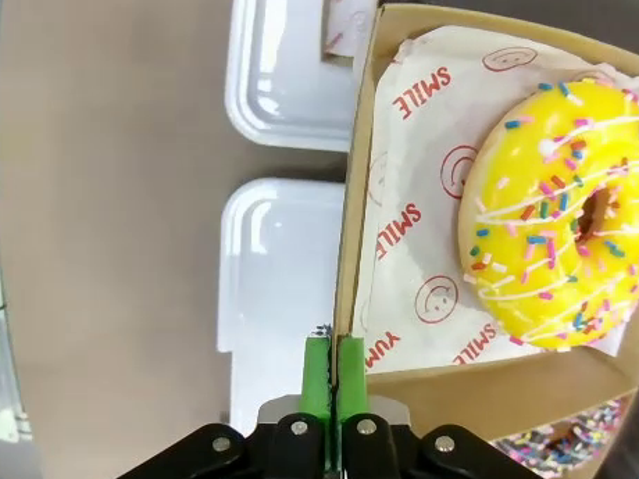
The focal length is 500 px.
<question>camera to the spot at pixel (x=499, y=182) distance pls</question>
<answer>6.0 inches</answer>
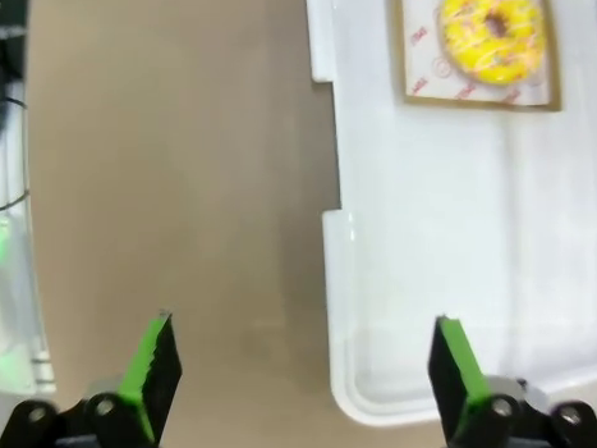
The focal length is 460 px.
<question>camera to the spot at pixel (x=449, y=238) distance pls</question>
<answer>14.8 inches</answer>
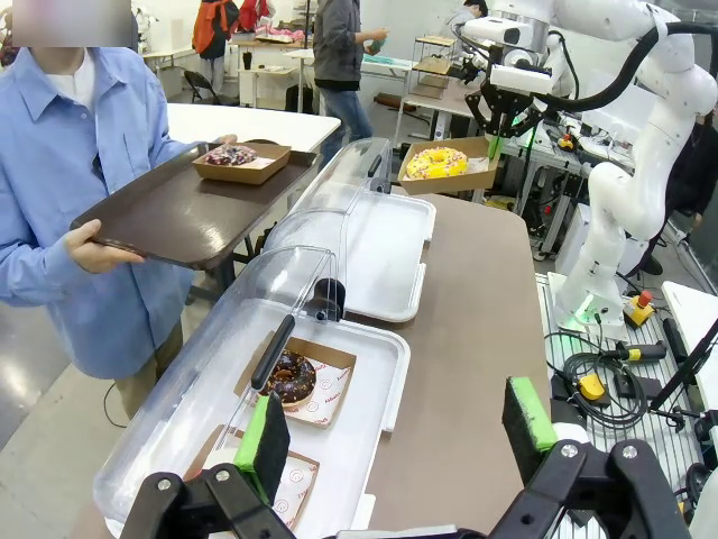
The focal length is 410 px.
<question>camera to the spot at pixel (x=334, y=501) distance pls</question>
<answer>17.3 inches</answer>
